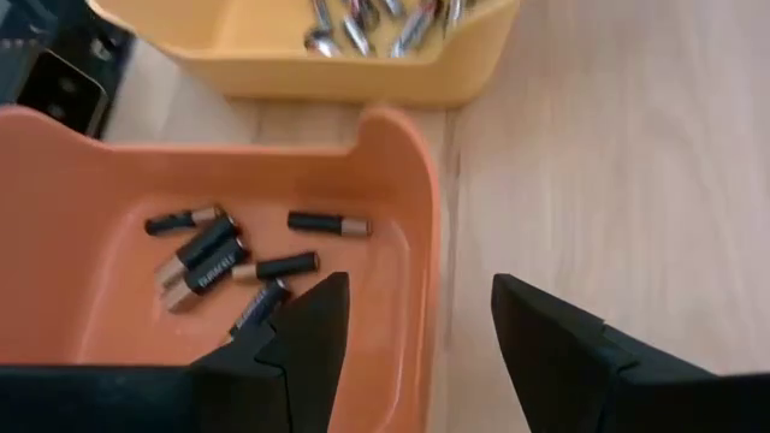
Robot, how far are your fingertips from the dark battery at pixel 196,250? Measure in millimetres.
Answer:
138 millimetres
How far forward of the tool tip is the short copper-and-black battery at pixel 190,218, along the tool axis? Measure in millimetres.
Answer:
95 millimetres
What's the straight-line gap from fingertip to the small battery at pixel 199,282? Measure in millimetres.
Answer:
134 millimetres
